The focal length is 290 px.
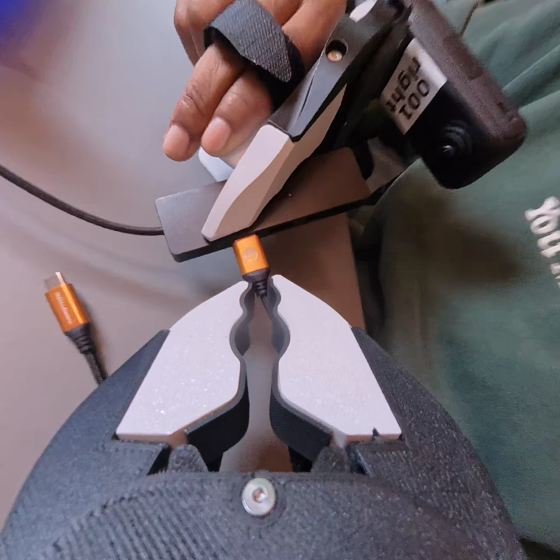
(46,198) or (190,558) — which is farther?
(46,198)

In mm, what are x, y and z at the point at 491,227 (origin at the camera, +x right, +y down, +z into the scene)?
(154, -37, 226)

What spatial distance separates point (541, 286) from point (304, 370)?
20.1cm

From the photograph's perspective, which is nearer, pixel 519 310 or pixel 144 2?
pixel 519 310

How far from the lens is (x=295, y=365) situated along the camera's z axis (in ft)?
0.263

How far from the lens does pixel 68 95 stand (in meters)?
0.175

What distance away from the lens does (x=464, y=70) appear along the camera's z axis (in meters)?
0.166

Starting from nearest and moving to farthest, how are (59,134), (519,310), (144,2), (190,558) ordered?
(190,558), (59,134), (519,310), (144,2)

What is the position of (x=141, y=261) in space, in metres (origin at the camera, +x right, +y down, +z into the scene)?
(-0.080, -0.010, 0.160)

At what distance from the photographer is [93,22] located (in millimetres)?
210

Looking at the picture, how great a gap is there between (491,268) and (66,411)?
10.66 inches

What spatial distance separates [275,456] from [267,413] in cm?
2.4

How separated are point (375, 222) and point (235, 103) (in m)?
0.184

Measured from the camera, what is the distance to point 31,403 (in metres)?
0.108

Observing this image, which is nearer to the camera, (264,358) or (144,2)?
(264,358)

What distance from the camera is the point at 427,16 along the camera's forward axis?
0.559ft

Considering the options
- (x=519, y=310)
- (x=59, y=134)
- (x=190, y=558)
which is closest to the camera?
(x=190, y=558)

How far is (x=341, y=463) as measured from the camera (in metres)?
0.056

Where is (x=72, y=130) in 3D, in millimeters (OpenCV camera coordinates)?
(-123, -87, 168)

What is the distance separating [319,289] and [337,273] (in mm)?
32

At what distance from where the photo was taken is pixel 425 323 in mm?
228

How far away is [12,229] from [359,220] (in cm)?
27.2

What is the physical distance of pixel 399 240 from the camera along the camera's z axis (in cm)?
25.6
